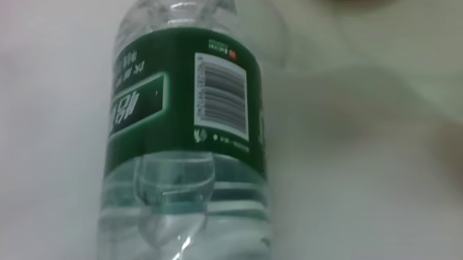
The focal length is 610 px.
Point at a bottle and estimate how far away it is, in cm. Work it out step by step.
Location: (184, 231)
Endpoints: (100, 211), (267, 211)
Apparent span = 267 − 100 = 167 px
True span ≈ 5.7 cm
Distance from the camera = focal length × true span ÷ apparent span = 610 × 5.7 ÷ 167 = 20.8 cm
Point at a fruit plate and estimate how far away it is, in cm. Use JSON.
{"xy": [453, 42], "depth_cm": 28.8}
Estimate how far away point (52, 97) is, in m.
0.290
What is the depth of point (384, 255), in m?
0.240
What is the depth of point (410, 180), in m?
0.256
